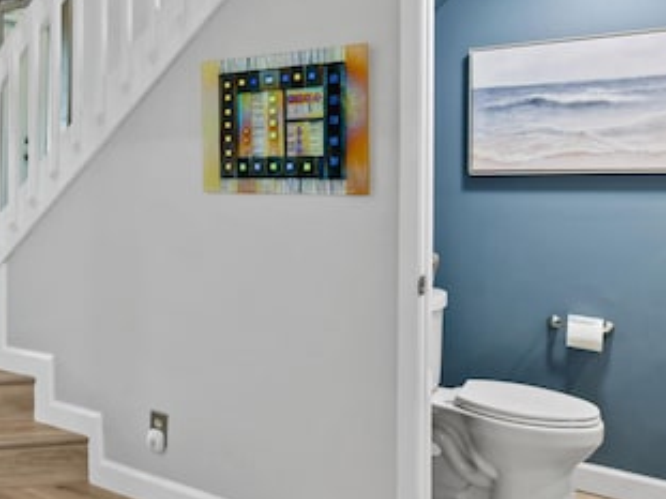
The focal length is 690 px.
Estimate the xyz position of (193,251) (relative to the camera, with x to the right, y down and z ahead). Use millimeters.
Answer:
(-479, 7, 2323)

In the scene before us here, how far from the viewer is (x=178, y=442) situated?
2.40 metres

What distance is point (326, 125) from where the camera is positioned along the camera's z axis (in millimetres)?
2063

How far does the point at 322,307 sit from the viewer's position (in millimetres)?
2125

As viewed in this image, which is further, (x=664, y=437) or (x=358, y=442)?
(x=664, y=437)

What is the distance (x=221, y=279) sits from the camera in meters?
2.28

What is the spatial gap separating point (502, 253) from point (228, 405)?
1.42 m

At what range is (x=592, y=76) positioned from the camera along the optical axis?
113 inches

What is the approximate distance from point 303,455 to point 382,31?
50.7 inches

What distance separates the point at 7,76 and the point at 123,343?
1.24 m

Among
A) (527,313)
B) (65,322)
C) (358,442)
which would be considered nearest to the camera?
(358,442)

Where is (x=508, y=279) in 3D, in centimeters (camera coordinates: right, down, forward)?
(72, 12, 309)

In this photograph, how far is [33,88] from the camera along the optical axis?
2637mm

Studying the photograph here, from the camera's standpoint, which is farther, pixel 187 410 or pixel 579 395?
pixel 579 395

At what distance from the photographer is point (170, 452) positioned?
2.42m

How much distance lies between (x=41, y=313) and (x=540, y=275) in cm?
204

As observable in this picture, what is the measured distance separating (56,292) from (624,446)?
2.26 metres

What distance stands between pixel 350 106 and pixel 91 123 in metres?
1.05

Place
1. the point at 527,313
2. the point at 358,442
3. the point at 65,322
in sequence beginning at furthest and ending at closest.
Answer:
the point at 527,313 → the point at 65,322 → the point at 358,442

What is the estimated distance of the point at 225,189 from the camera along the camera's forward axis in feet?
7.37

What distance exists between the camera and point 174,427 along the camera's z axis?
241 centimetres

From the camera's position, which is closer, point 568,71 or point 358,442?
point 358,442

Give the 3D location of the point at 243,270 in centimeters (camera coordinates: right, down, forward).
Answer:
(-30, 7, 224)
